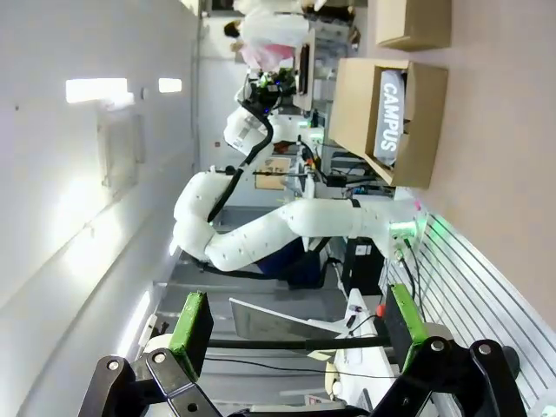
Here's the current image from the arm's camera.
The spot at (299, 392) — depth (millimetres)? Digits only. 2422
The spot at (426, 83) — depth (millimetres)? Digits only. 493
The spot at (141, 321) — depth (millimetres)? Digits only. 2901
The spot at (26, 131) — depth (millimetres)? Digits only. 1464
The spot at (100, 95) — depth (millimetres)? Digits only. 2321
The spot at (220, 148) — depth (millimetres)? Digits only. 5568
